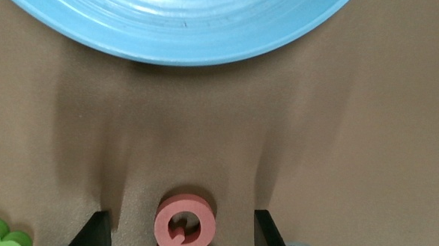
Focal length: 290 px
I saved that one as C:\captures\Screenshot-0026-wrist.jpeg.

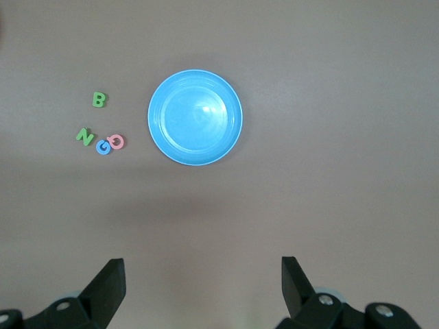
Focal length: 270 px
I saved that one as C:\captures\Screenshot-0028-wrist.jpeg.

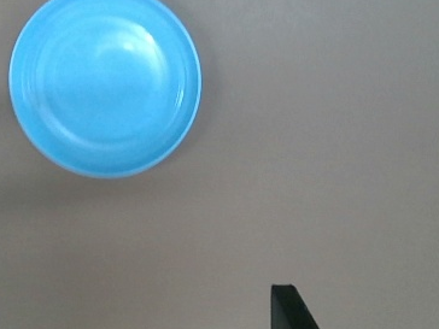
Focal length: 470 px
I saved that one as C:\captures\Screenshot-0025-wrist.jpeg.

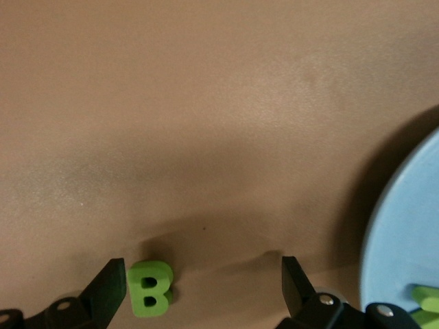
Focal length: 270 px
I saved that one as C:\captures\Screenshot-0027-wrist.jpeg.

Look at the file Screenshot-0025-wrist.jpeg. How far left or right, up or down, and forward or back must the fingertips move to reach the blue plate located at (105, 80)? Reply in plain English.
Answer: 4.9 centimetres left, 6.8 centimetres up and 34.6 centimetres forward, gripper frame.
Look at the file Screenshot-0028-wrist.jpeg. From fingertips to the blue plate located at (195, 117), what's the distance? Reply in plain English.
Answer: 44.2 centimetres, roughly.
